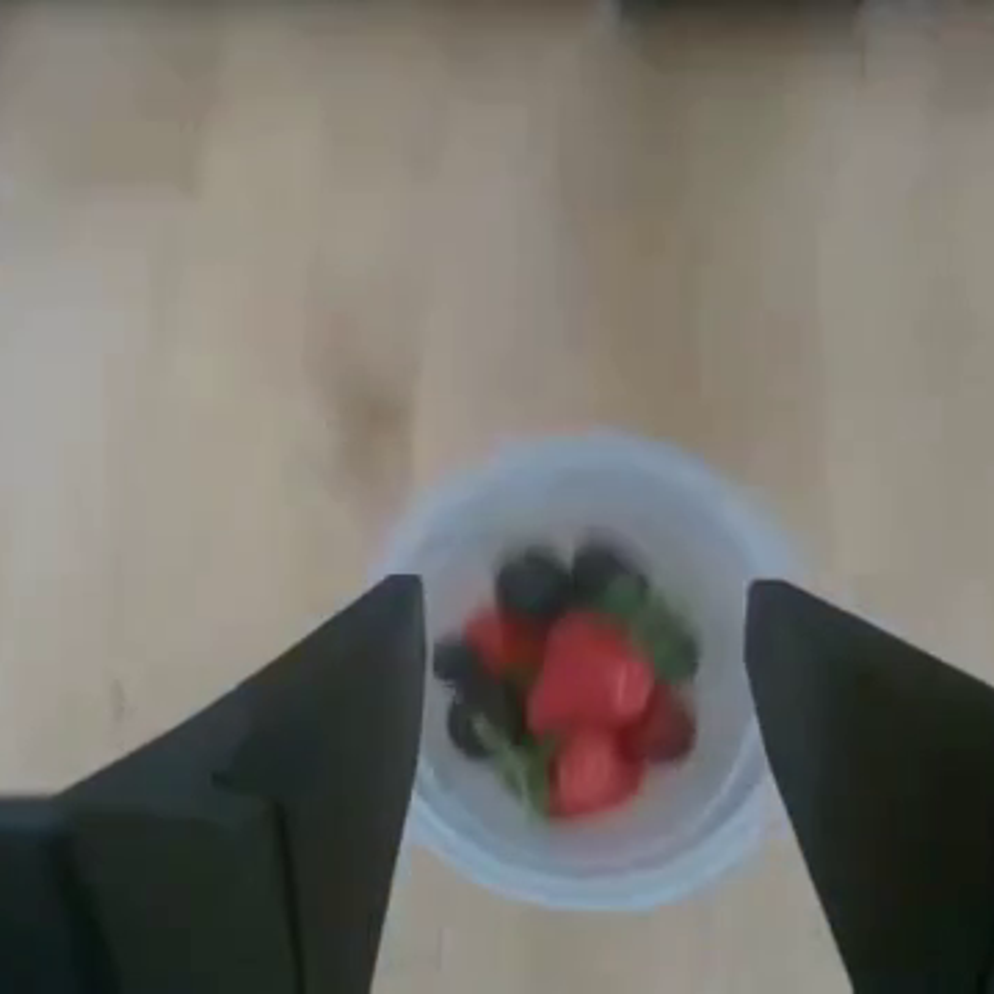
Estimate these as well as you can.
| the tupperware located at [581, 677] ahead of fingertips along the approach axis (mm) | 117 |
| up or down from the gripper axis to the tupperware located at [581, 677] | down |
